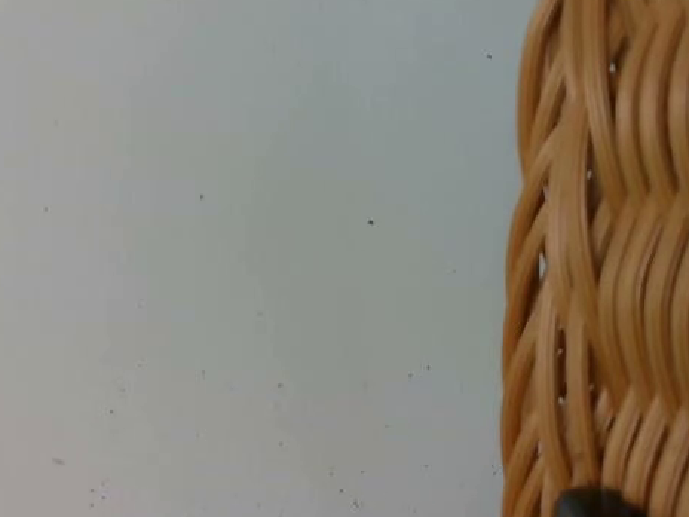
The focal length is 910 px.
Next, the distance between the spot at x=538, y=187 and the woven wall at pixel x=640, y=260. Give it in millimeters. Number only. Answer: 23
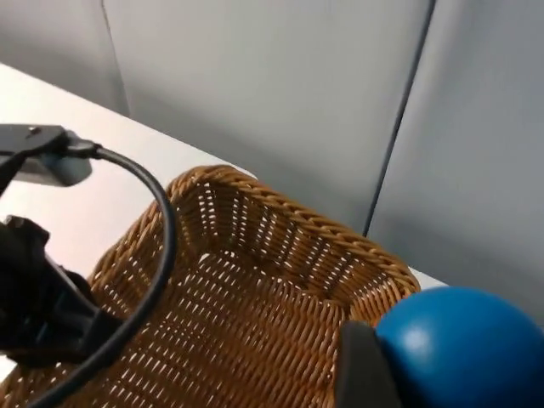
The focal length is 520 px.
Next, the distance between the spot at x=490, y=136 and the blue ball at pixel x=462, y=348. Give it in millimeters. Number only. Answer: 404
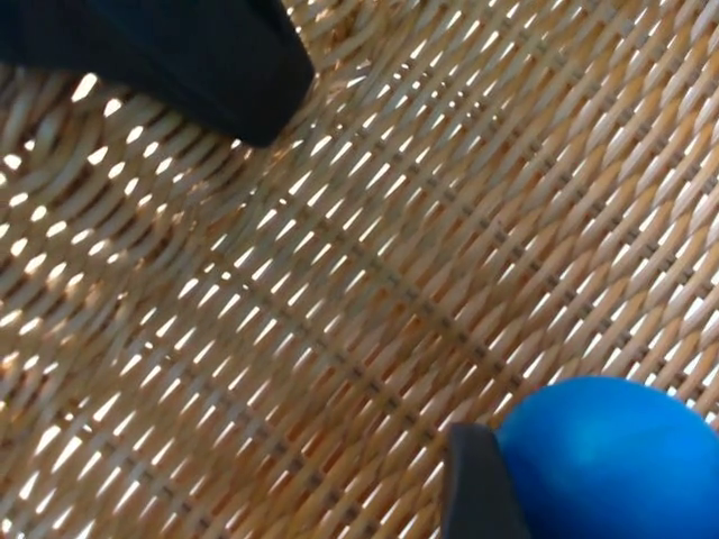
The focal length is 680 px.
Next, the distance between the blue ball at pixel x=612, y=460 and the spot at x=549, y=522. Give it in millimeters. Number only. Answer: 14
